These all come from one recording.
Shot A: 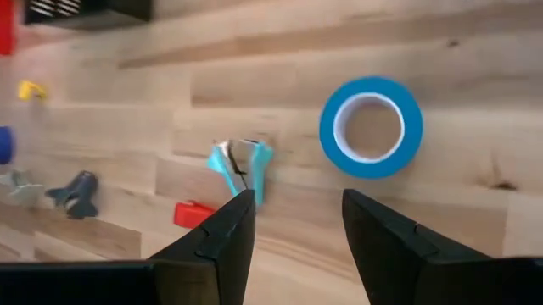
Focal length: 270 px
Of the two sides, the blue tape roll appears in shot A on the right.
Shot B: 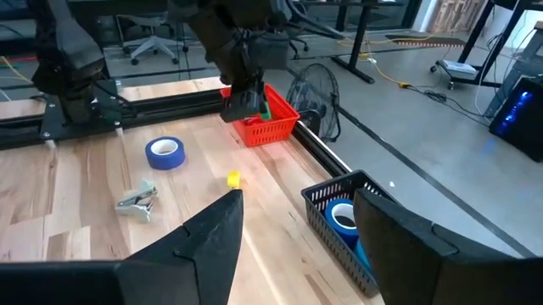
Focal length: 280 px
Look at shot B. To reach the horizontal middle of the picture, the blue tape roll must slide right.
